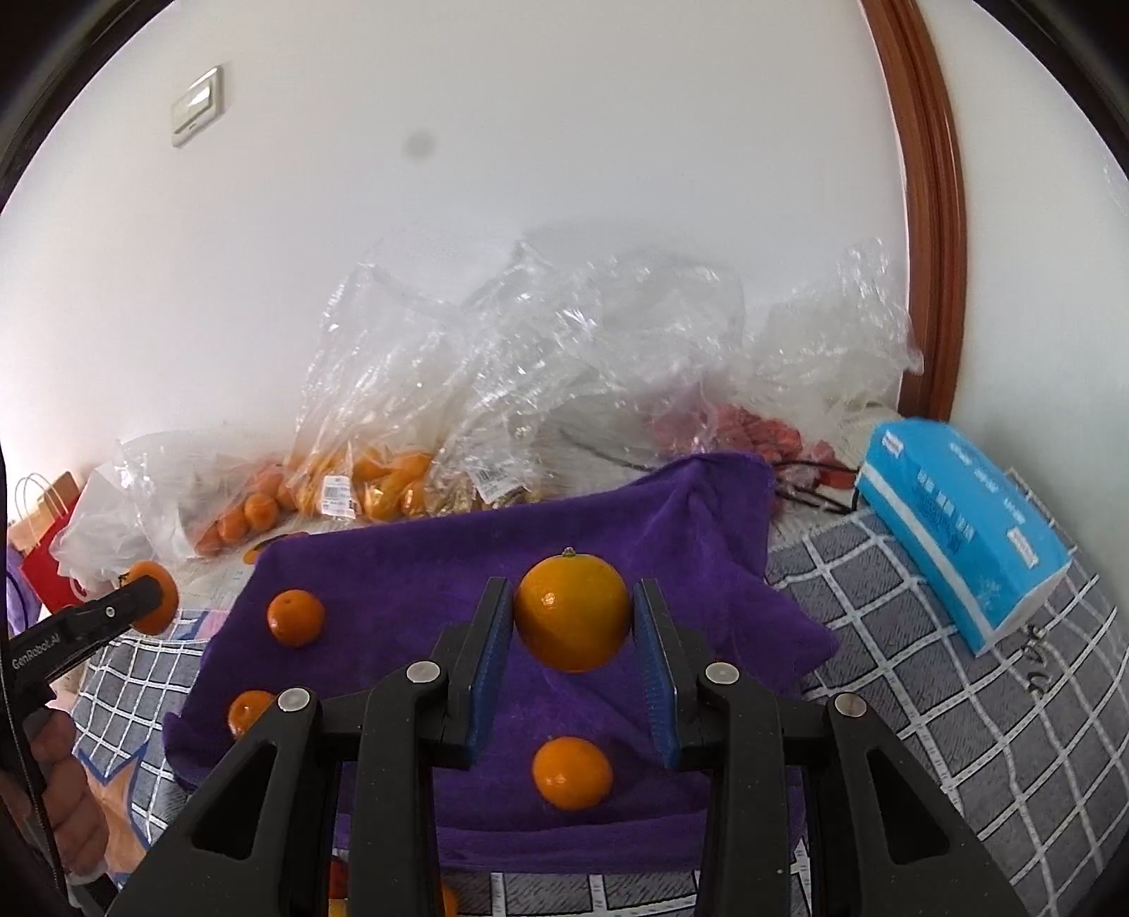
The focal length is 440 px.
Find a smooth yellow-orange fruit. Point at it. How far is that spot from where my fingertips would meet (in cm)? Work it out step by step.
Where the fingertips would meet: at (576, 601), depth ≈ 12.9 cm
Smooth yellow-orange fruit: at (570, 603), depth ≈ 10.6 cm
Ahead = object depth - fingertip depth = 10.6 - 12.9 = -2.3 cm
Right of the fingertips ≈ -0.2 cm
Down from the fingertips ≈ -0.6 cm
Straight-line distance = sqrt(ahead^2 + right^2 + down^2) = sqrt((-2.3)^2 + (-0.2)^2 + (-0.6)^2) = 2.4 cm
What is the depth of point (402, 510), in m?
0.341
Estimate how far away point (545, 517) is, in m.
0.283
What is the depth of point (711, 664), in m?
0.079
